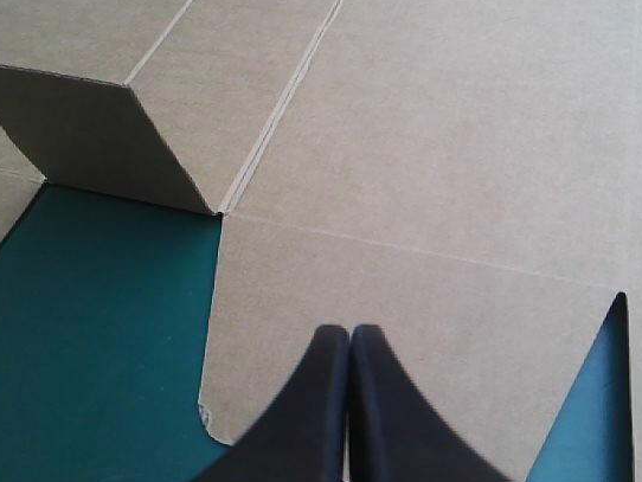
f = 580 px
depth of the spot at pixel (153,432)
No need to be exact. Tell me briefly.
The distance from the camera to the spot at pixel (153,432) is 235 millimeters.
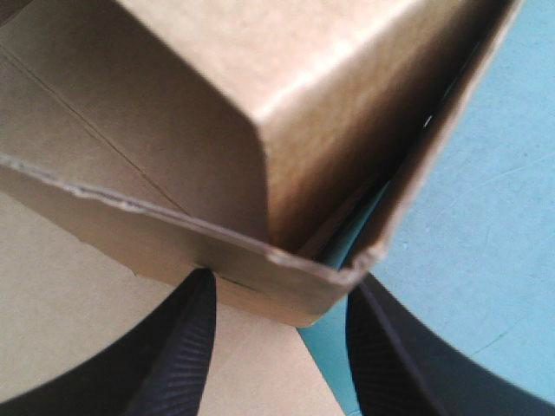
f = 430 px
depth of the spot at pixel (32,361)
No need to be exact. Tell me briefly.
The distance from the camera to the spot at pixel (32,361) is 237 millimeters.
